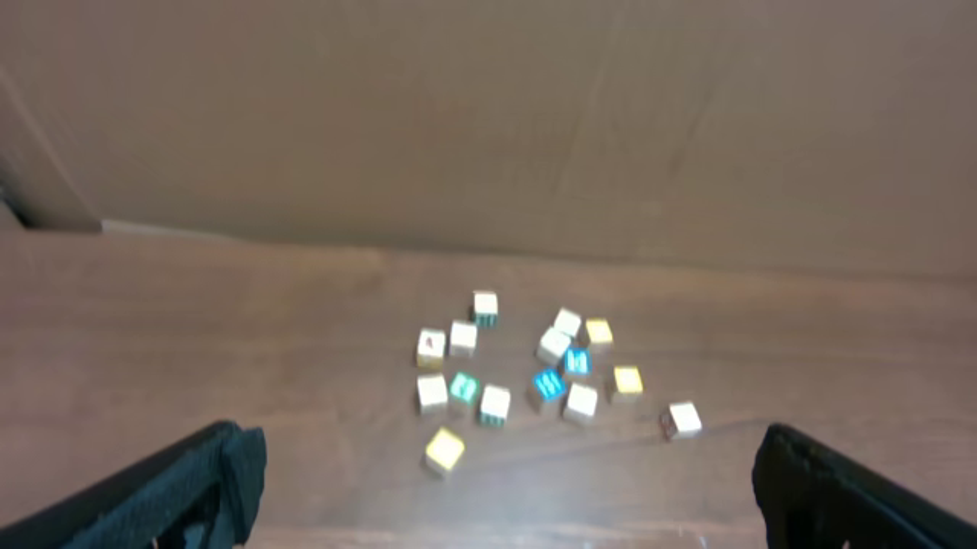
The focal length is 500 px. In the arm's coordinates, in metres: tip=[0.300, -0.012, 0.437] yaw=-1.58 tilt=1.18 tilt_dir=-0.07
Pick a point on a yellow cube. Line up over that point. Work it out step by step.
Yellow cube: pixel (446, 447)
Where the gripper would land: below the picture
Error right in the picture ≈ 0.019 m
Error up in the picture ≈ 0.167 m
Picture right, in the arm's axes = (cos(yaw), sin(yaw)) = (cos(-1.58), sin(-1.58)) = (-0.009, -1.000)
Picture up, in the arm's axes = (-sin(yaw), cos(yaw)) = (1.000, -0.009)
Move = error right * picture right + error up * picture up = 0.019 * (-0.009, -1.000) + 0.167 * (1.000, -0.009) = (0.167, -0.021) m
Goal = tip + move = (0.300, -0.012) + (0.167, -0.021) = (0.467, -0.033) m
Length of the move = sqrt(0.167^2 + (-0.021)^2) = 0.168 m
Already lined up (within 0.02 m)? 0.168 >= 0.02, so no
